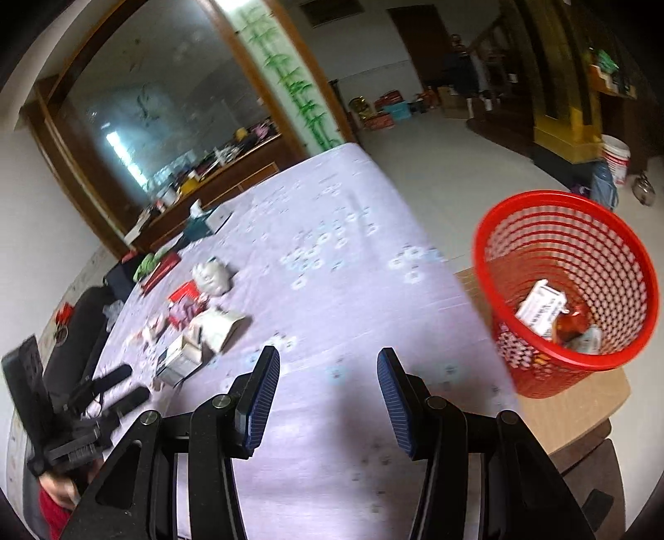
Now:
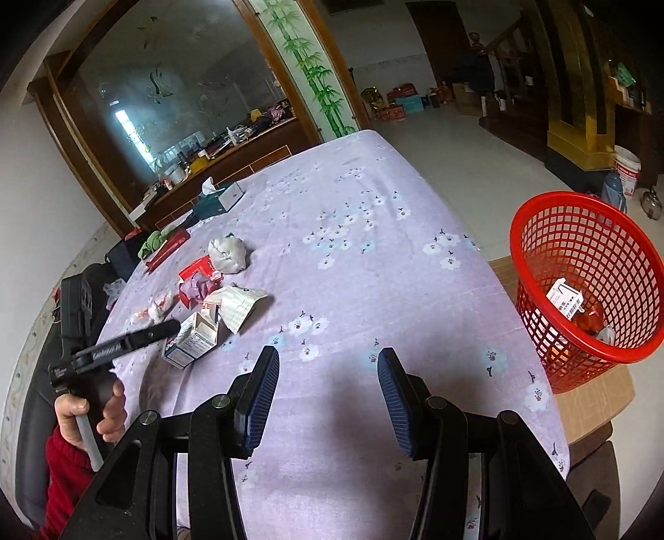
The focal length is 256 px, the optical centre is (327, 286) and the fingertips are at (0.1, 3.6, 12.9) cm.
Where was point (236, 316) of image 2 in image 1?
[217, 337]
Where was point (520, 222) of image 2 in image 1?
[487, 228]
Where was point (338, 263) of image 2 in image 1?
[310, 283]
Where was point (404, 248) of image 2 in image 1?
[371, 264]
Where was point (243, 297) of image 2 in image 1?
[223, 319]
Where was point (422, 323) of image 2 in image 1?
[383, 339]
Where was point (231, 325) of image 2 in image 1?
[213, 346]
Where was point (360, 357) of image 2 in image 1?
[325, 372]
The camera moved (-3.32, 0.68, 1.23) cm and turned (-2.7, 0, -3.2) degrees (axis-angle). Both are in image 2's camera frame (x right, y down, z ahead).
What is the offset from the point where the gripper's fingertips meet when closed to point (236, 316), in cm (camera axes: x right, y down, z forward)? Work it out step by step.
In image 1: (217, 337)
Lens distortion: too large to triangulate
Depth by eye ≈ 27.1 cm
Right of the camera ≈ -10.1 cm
Down from the camera ≈ 3.4 cm
From the fingertips = (right, down, depth) - fingertips = (-10.1, 3.4, 27.1) - (0.1, 3.6, 12.9) = (-10.2, -0.2, 14.2) cm
Would closing now pinch that exact spot? no
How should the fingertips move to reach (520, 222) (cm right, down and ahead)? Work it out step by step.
In image 1: (487, 228)
Lens distortion: too large to triangulate
Depth by eye ≈ 18.7 cm
Right of the camera ≈ 18.5 cm
Down from the camera ≈ -6.2 cm
From the fingertips = (right, down, depth) - fingertips = (18.5, -6.2, 18.7) - (0.1, 3.6, 12.9) = (18.4, -9.8, 5.8) cm
Would closing now pinch that exact spot? no
